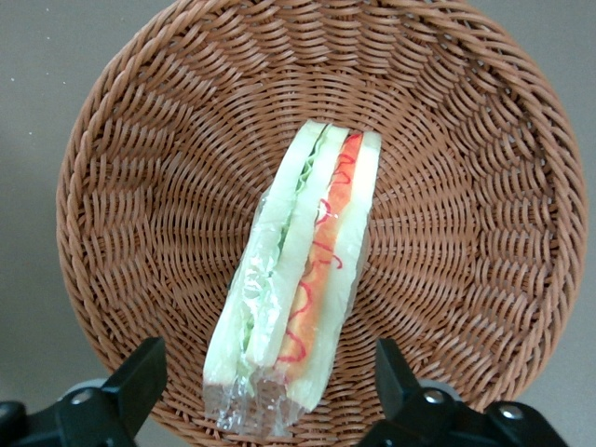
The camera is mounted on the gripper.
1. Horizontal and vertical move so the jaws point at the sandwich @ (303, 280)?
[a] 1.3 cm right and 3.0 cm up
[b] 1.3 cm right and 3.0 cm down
[a] 1.3 cm right and 3.0 cm up
